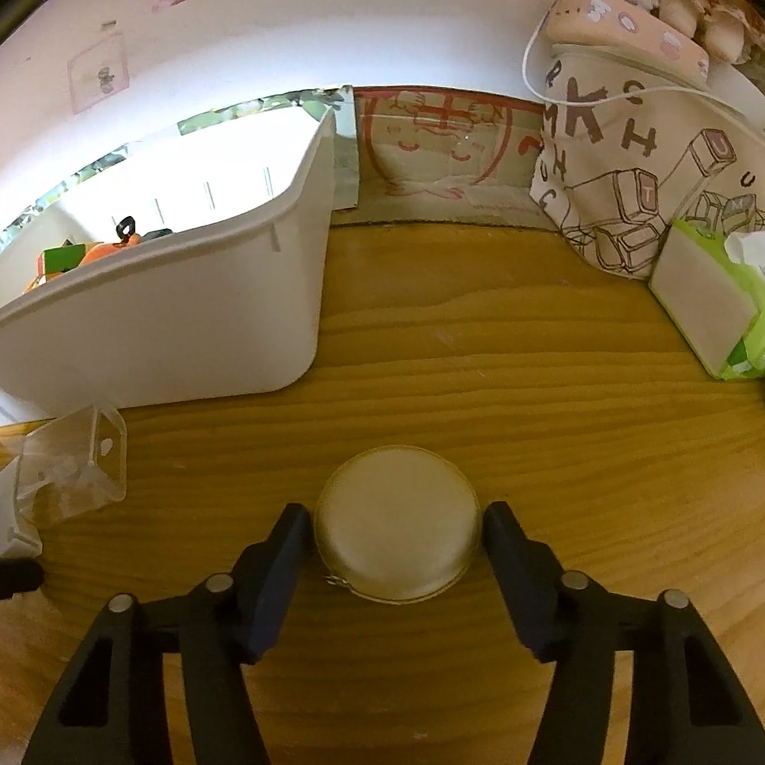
is the round beige case at column 398, row 519 less than 35 millimeters across
(yes/no) No.
Direction check: does moving the lettered fabric bag at column 629, row 166 to the white bin at column 205, row 312 mean going left or right in the image? Left.
To put the round beige case at column 398, row 519 at the white bin at column 205, row 312, which way in the frame must it move? Answer with up or down. Up.
In the wrist camera's frame, what's the left/right, up/down and forward/back translation from the round beige case at column 398, row 519 to the lettered fabric bag at column 629, row 166? Report lengths in mm. 142 millimeters right / 184 millimeters up / 40 millimeters forward.
